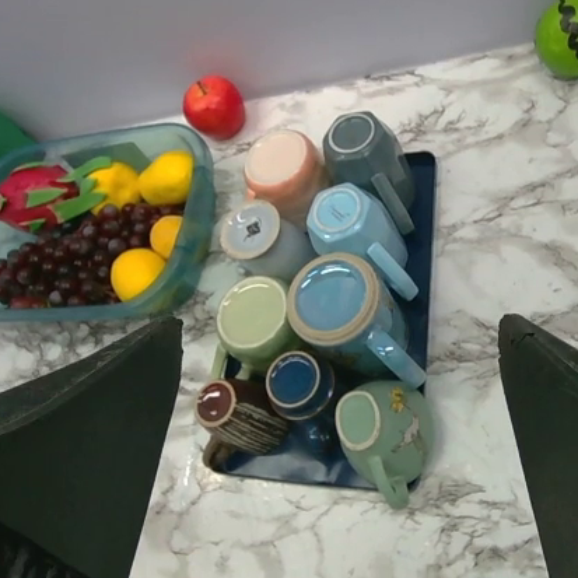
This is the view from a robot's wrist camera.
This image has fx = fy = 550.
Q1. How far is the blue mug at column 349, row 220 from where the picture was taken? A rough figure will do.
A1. approximately 0.50 m

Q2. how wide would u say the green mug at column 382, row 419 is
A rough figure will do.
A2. approximately 0.09 m

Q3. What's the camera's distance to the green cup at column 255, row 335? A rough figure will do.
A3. approximately 0.50 m

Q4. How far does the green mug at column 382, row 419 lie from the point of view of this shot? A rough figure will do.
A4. approximately 0.45 m

